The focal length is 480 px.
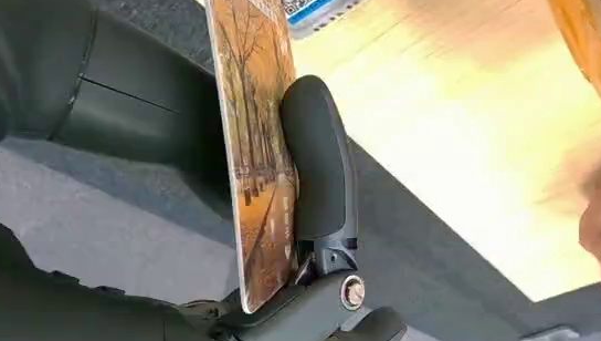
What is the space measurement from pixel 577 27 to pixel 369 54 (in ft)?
0.300

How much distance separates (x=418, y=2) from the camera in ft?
0.713

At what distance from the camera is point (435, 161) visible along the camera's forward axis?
1.005 ft

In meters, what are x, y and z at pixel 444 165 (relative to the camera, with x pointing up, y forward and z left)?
(0.003, 0.312, -0.094)

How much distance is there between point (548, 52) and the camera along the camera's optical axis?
248mm

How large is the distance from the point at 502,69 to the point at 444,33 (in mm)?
44

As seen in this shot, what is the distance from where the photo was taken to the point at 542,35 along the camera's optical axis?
0.786 ft

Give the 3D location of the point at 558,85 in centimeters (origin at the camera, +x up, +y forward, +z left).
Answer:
(4.7, 26.8, -14.4)

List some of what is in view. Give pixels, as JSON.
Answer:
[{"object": "card", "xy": [254, 128]}]

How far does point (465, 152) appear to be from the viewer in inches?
11.95

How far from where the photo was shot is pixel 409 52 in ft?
0.781

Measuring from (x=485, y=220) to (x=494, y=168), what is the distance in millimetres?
67

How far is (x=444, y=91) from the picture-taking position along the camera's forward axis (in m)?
0.261

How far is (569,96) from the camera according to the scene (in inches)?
10.90

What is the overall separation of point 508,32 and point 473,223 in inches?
7.06
